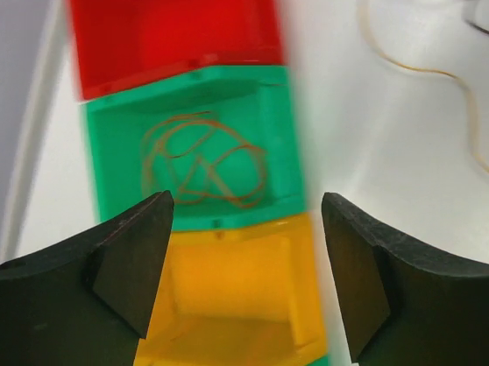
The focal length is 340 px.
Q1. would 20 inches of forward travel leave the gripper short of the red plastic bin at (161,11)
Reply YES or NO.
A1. NO.

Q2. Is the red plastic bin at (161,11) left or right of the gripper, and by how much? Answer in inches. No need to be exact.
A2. 4 left

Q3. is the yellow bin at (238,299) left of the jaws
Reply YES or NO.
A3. YES.

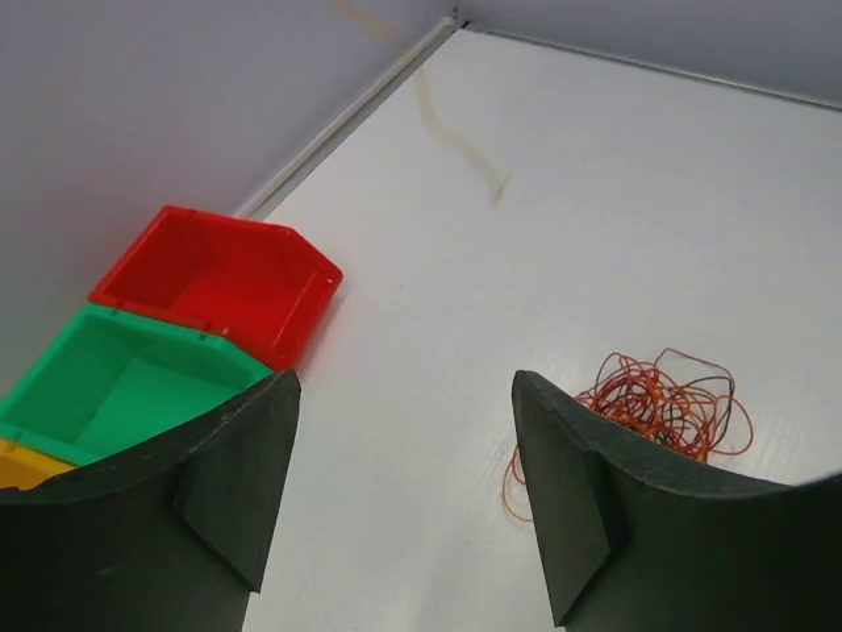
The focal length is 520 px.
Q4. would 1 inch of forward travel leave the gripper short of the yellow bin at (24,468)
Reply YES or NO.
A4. YES.

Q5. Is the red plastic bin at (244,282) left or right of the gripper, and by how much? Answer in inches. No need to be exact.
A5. 7 left

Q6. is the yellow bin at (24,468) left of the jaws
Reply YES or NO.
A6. YES.

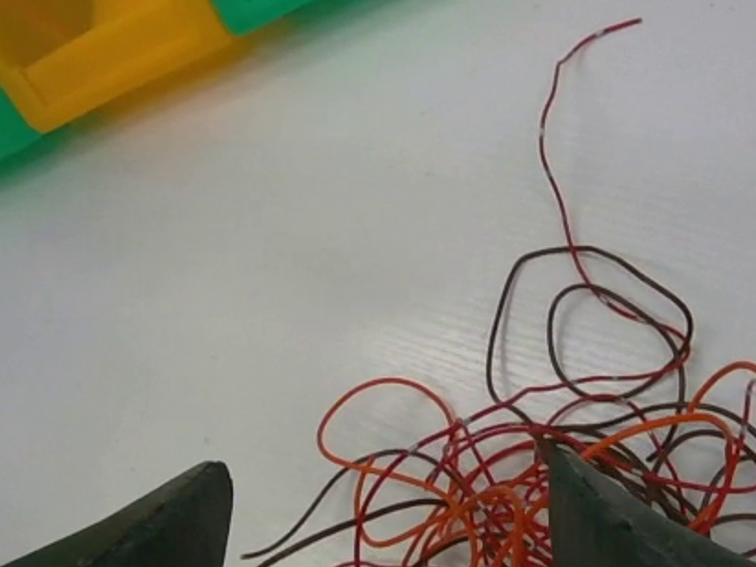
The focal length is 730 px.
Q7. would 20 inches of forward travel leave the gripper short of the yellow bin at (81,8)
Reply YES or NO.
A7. NO.

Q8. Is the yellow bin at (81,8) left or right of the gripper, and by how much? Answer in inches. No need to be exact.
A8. 7 left

